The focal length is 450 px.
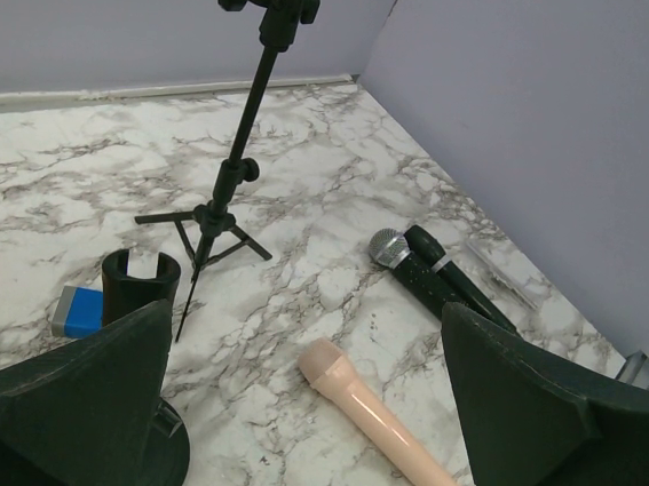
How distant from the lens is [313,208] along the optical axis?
0.64 meters

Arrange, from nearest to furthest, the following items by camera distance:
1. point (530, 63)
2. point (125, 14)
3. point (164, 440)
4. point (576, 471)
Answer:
point (576, 471), point (164, 440), point (125, 14), point (530, 63)

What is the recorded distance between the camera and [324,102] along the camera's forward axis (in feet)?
2.76

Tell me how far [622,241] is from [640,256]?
0.110 feet

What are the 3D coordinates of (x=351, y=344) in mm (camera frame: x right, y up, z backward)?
(32, -118, -519)

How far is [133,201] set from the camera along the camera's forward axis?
523 millimetres

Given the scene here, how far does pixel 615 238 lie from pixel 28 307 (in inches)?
31.20

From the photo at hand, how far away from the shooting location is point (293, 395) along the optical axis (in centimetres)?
45.1

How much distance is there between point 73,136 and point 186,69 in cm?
22.1

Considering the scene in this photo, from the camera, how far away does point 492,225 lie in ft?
2.63

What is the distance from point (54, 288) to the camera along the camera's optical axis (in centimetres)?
42.4

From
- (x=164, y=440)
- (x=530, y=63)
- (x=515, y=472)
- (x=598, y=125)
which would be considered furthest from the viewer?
(x=530, y=63)

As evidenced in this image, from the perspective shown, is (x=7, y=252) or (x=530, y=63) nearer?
(x=7, y=252)

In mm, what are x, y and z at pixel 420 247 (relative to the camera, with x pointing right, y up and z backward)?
(133, -7, -622)

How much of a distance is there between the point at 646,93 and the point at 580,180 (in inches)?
5.79

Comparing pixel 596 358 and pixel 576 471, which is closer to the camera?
pixel 576 471

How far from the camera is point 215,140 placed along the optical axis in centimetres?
64.9

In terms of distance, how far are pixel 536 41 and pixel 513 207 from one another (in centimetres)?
27.3

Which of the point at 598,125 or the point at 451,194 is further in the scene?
the point at 451,194

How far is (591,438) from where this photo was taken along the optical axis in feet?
0.21

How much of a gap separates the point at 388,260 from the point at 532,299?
286 millimetres

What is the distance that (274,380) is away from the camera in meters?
0.45

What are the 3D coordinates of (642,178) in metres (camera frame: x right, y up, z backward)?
(0.471, 0.095, -0.658)
